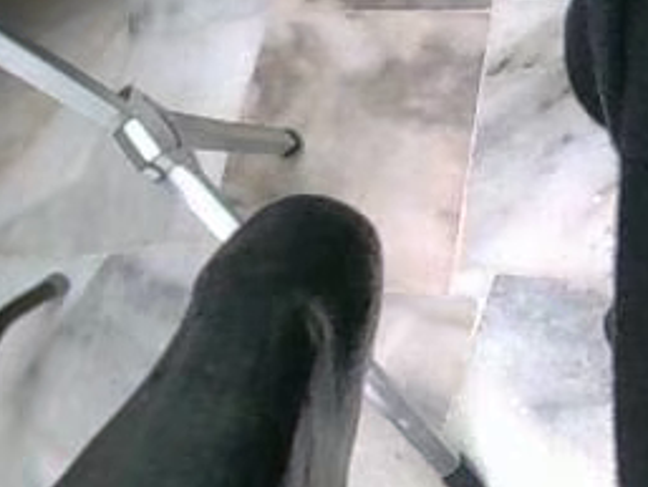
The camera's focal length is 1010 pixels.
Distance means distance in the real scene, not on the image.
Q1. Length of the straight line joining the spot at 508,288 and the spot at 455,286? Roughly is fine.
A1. 52 mm

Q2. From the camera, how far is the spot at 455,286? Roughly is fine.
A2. 901 mm

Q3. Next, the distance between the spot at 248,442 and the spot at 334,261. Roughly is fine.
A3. 27 mm

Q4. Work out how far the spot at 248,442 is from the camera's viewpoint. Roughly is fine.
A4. 66 mm

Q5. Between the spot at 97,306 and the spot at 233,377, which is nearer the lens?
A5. the spot at 233,377

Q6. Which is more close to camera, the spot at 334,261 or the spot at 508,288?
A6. the spot at 334,261

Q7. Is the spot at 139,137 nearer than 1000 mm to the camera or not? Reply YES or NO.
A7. YES

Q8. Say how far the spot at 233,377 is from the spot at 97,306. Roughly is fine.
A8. 1091 mm

